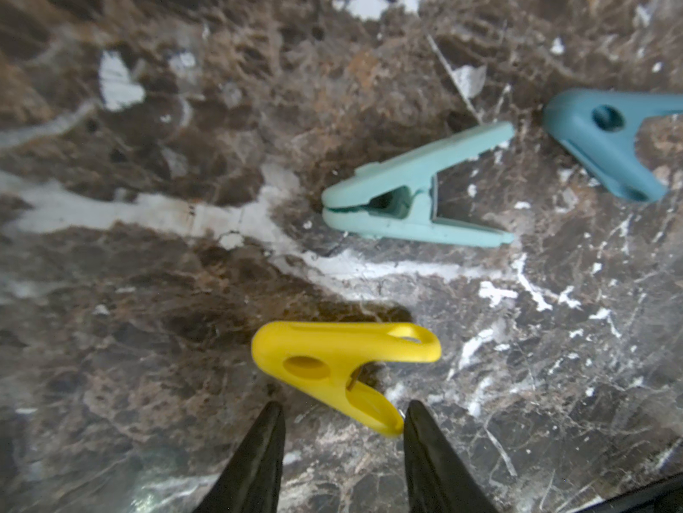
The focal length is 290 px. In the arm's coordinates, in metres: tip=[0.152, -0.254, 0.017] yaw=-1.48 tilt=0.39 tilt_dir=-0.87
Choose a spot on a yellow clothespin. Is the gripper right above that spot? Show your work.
Yellow clothespin: at (313, 355)
Where the gripper would land: (334, 400)
Error right in the image ≈ -0.010 m
Error up in the image ≈ 0.028 m
Image right, in the arm's axes = (cos(yaw), sin(yaw)) = (cos(-1.48), sin(-1.48)) = (0.091, -0.996)
Image up, in the arm's axes = (-sin(yaw), cos(yaw)) = (0.996, 0.091)
Move = error right × image right + error up × image up = -0.010 × (0.091, -0.996) + 0.028 × (0.996, 0.091) = (0.027, 0.013) m
New position = tip + move = (0.152, -0.254) + (0.027, 0.013) = (0.179, -0.241) m
Distance to move = √(0.027² + 0.013²) = 0.030 m
Lined up (within 0.02 m)? 0.030 ≥ 0.02, so no
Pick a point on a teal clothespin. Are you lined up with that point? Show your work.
Teal clothespin: at (595, 120)
Where the gripper would land: (334, 400)
Error right in the image ≈ 0.085 m
Error up in the image ≈ 0.090 m
Image right, in the arm's axes = (cos(yaw), sin(yaw)) = (cos(-1.48), sin(-1.48)) = (0.091, -0.996)
Image up, in the arm's axes = (-sin(yaw), cos(yaw)) = (0.996, 0.091)
Move = error right × image right + error up × image up = 0.085 × (0.091, -0.996) + 0.090 × (0.996, 0.091) = (0.097, -0.076) m
New position = tip + move = (0.152, -0.254) + (0.097, -0.076) = (0.249, -0.330) m
Distance to move = √(0.097² + (-0.076)²) = 0.123 m
Lined up (within 0.02 m)? 0.123 ≥ 0.02, so no
